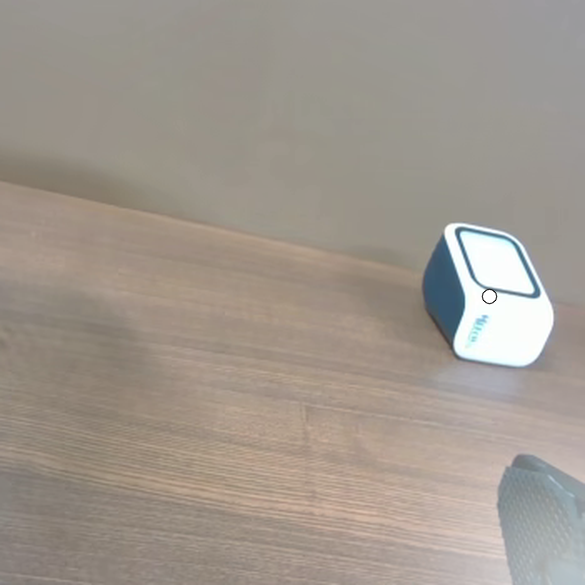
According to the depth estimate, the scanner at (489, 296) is 47.5 centimetres from the camera.
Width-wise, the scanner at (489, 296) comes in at 12.1 centimetres.
